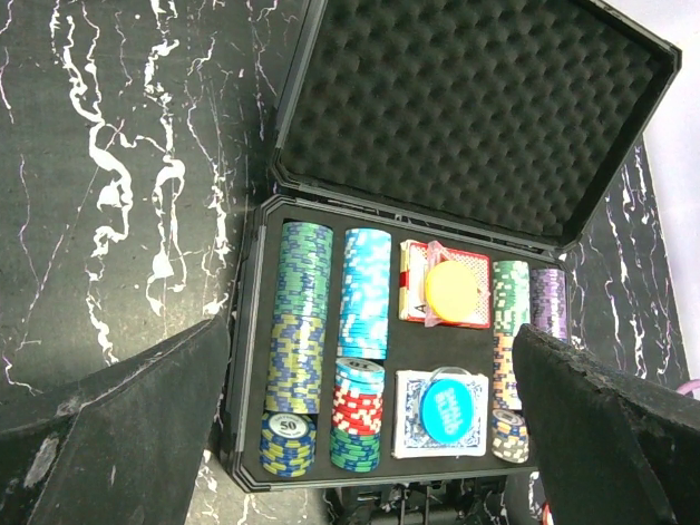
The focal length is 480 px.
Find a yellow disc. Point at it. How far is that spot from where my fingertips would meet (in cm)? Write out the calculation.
Where the fingertips would meet: pixel (365, 329), depth: about 14.9 cm
Yellow disc: pixel (449, 281), depth: about 39.2 cm
Forward = object depth - fingertip depth = 39.2 - 14.9 = 24.3 cm
Right of the fingertips: about 6.4 cm
Down from the fingertips: about -1.0 cm
Straight-line distance = sqrt(forward^2 + right^2 + down^2) = sqrt(24.3^2 + 6.4^2 + (-1.0)^2) = 25.1 cm
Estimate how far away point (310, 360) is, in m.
0.33
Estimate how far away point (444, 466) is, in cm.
39.1
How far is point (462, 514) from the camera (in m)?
0.43
